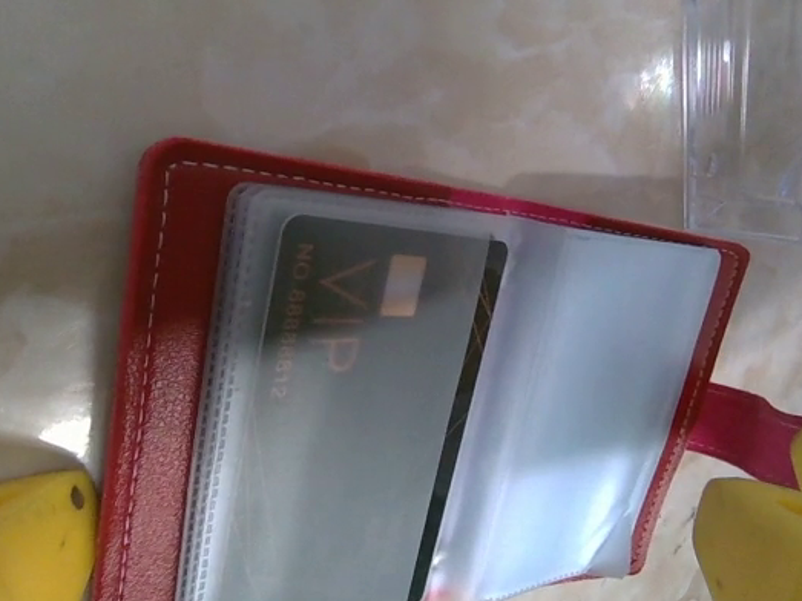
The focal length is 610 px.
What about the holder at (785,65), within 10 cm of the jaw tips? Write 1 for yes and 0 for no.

0

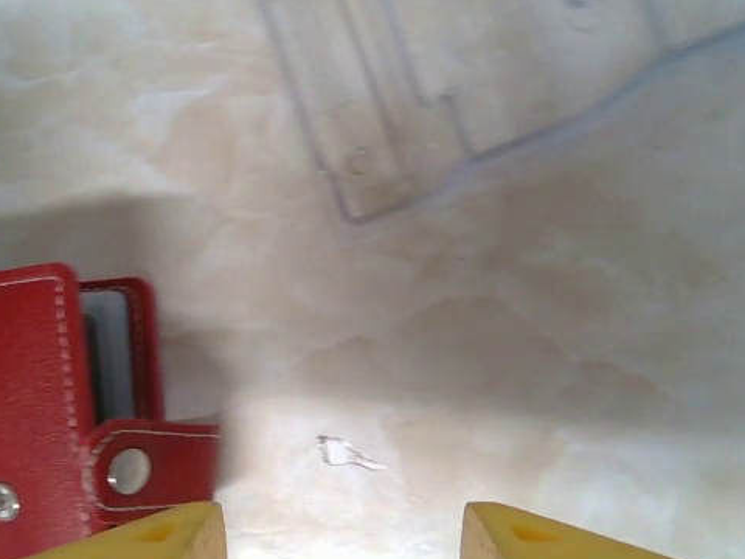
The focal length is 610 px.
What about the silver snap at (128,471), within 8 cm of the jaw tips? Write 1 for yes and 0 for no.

1

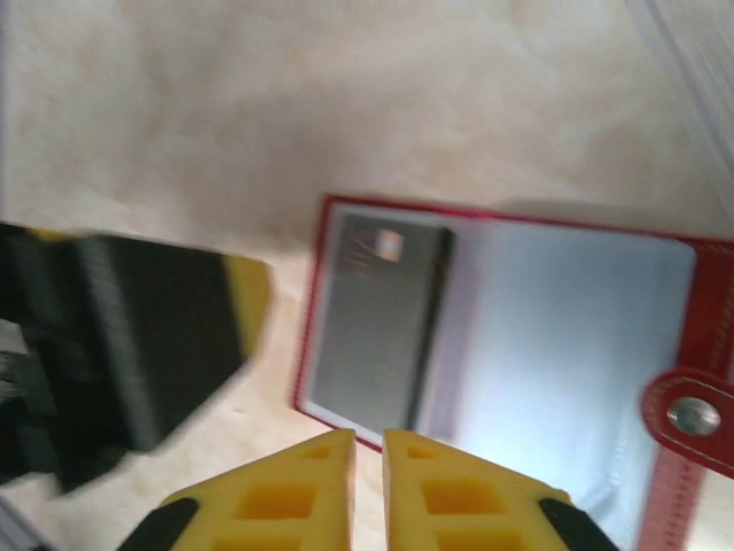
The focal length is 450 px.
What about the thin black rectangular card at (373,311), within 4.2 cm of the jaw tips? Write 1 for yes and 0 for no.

0

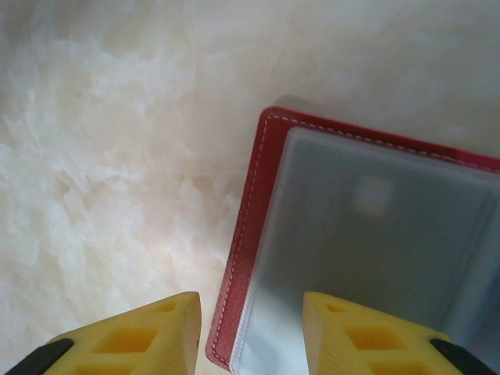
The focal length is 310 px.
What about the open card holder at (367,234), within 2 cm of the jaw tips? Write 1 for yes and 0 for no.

0

